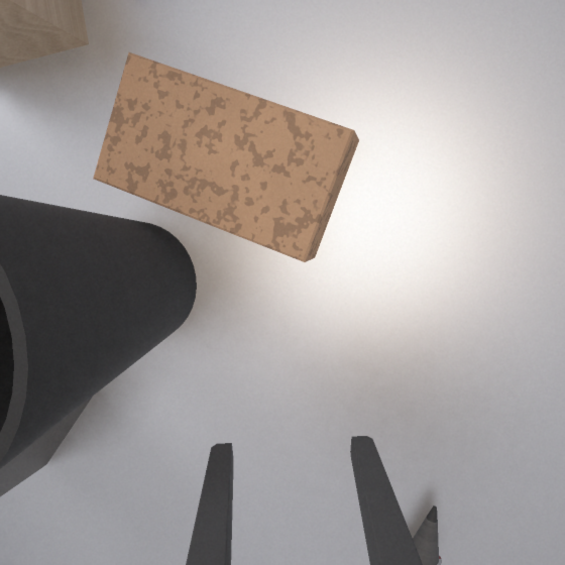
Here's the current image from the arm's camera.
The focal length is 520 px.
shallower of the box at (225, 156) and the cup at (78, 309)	cup
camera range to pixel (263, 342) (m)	0.201
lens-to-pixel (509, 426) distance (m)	0.185
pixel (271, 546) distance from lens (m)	0.211
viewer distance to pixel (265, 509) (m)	0.210
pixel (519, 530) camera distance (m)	0.189
